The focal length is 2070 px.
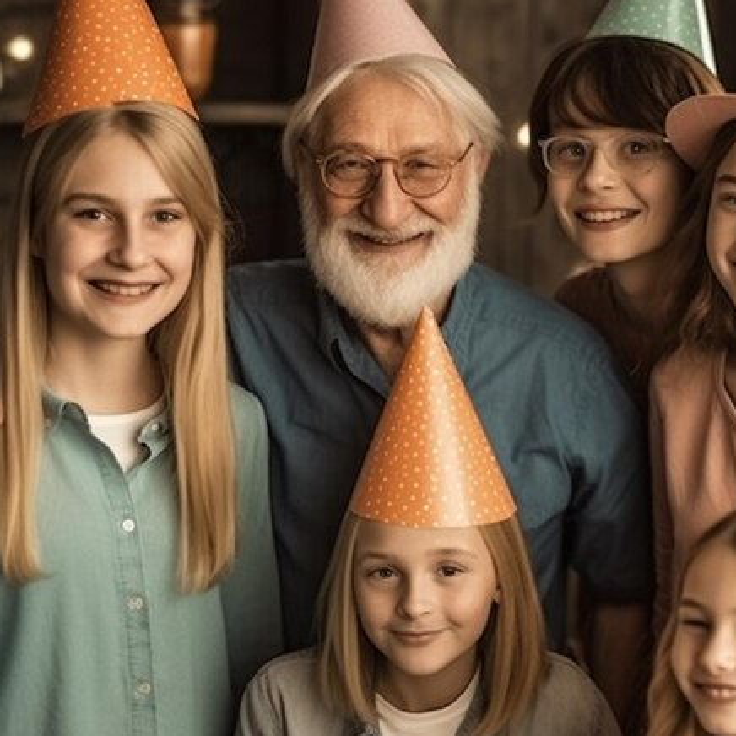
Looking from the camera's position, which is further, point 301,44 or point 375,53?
point 301,44

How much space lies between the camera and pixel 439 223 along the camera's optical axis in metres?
2.33

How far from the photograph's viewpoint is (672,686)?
6.27ft

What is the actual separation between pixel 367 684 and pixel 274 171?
194cm

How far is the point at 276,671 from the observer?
217cm

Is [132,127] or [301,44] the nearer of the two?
[132,127]

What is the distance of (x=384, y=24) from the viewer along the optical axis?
2400 millimetres

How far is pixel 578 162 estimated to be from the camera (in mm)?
2460

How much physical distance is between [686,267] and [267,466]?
1.69 ft

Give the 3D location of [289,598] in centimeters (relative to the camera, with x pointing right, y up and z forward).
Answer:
(-9, -26, 238)

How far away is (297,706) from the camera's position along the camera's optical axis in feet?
7.03

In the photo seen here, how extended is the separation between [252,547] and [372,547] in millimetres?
206

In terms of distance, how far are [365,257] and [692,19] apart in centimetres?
53

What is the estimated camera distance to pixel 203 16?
11.7 feet

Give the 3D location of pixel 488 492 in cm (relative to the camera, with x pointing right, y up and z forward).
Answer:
(12, -13, 209)

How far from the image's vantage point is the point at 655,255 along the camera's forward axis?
2464 mm

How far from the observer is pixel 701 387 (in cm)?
224

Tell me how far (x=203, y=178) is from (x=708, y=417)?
597mm

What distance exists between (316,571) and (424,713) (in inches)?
11.2

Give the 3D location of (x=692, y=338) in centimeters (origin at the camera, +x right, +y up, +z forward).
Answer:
(36, 3, 227)

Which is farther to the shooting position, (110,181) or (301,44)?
(301,44)
